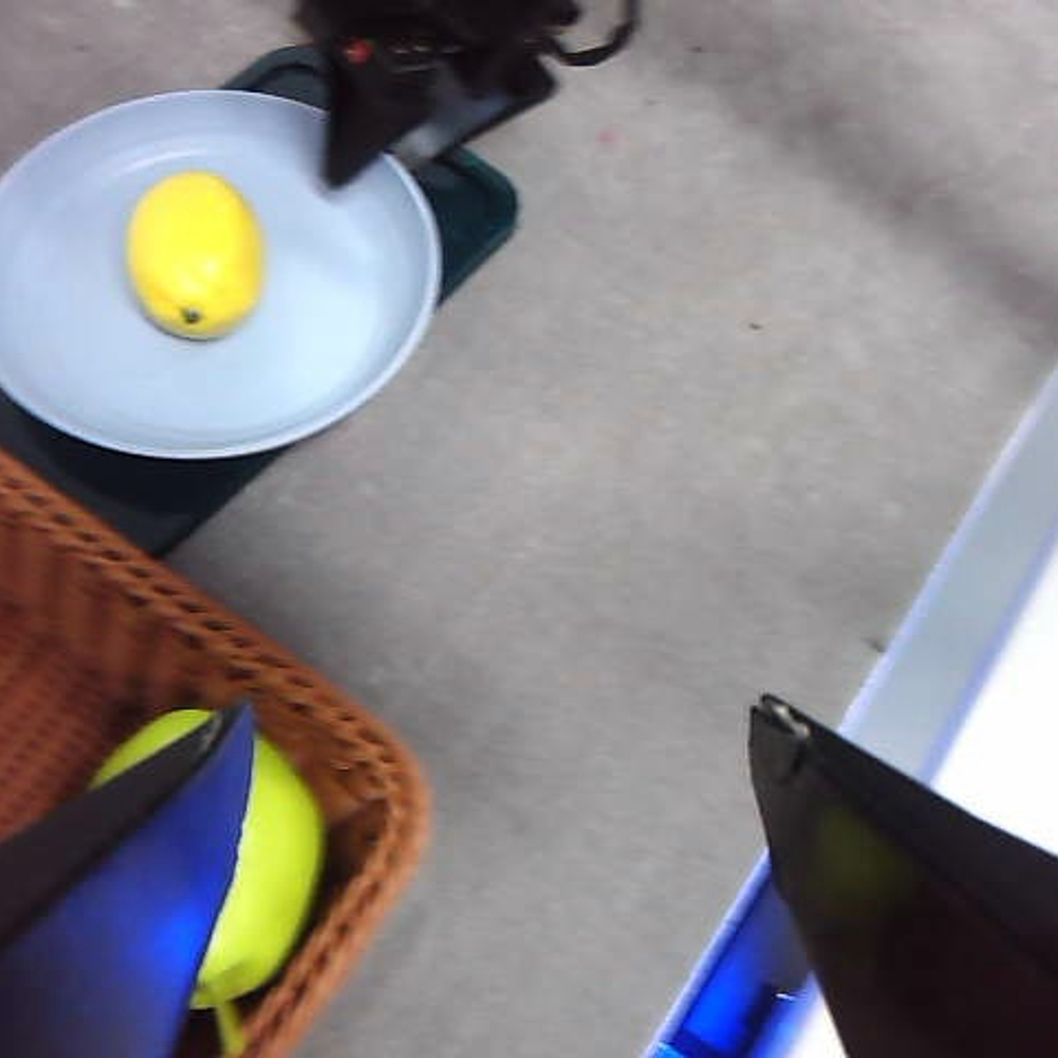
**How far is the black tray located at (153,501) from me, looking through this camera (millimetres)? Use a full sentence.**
The black tray located at (153,501) appears at a camera distance of 413 millimetres.

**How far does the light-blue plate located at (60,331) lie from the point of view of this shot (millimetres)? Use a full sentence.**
The light-blue plate located at (60,331) has a depth from the camera of 438 millimetres.

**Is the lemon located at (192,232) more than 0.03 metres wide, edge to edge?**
yes

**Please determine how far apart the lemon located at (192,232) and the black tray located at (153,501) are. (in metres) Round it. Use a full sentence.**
Measured in 3D, the distance from the lemon located at (192,232) to the black tray located at (153,501) is 0.11 metres.

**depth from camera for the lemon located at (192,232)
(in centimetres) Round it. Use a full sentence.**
The lemon located at (192,232) is at a depth of 41 centimetres.

